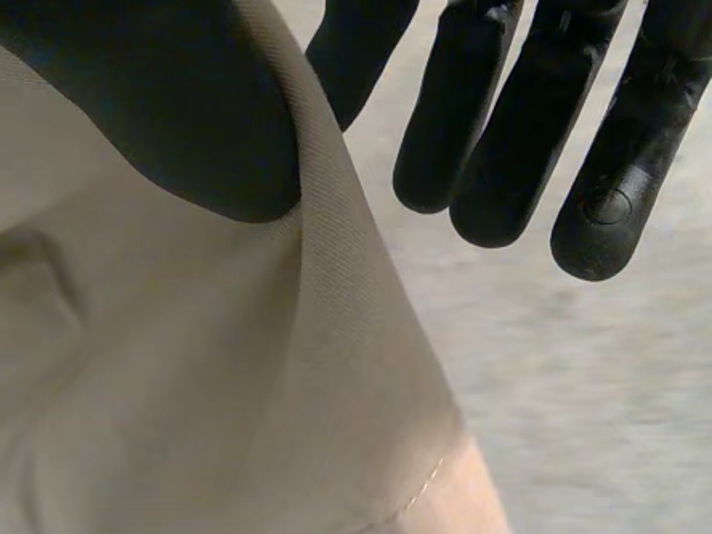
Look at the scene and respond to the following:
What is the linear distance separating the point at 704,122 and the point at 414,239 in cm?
31.0

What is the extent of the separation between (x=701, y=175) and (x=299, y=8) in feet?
1.551

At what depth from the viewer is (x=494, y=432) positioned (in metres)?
0.611

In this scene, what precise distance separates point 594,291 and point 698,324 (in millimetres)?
100

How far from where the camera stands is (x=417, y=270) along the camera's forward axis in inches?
25.69

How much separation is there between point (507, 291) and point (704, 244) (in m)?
0.192

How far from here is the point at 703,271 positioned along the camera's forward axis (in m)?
0.578

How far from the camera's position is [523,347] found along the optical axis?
0.614m

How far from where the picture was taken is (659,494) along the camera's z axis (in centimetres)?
56.4

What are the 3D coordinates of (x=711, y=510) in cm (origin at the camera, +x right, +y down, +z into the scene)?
(32.2, 22.1, 55.0)

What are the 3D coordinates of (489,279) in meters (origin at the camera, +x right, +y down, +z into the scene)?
(0.135, 0.013, 0.631)

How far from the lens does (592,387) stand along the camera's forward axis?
0.592 metres

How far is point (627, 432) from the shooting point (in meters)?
0.578

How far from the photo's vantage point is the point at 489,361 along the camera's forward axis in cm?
62.1

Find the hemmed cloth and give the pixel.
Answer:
(133, 411)
